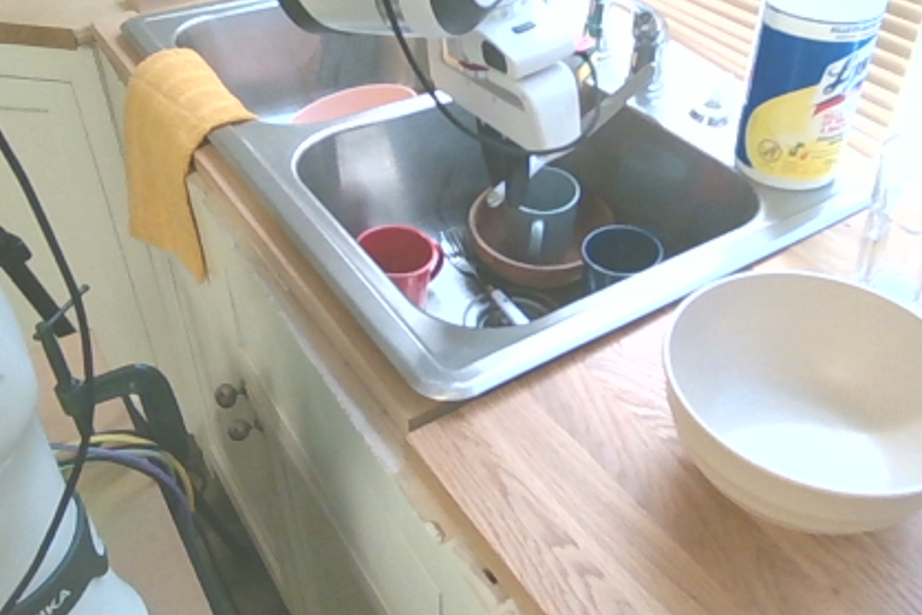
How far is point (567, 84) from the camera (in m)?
0.715
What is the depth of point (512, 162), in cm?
81.9
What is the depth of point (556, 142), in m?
0.729
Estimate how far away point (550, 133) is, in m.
0.722
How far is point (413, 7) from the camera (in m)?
0.615
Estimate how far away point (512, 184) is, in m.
0.839
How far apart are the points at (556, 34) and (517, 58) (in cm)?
4.5
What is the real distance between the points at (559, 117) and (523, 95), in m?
0.037
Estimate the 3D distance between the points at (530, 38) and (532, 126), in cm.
7.1
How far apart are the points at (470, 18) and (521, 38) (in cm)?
8.7
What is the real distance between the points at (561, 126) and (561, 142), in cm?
1.4
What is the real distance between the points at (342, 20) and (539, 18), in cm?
16.7
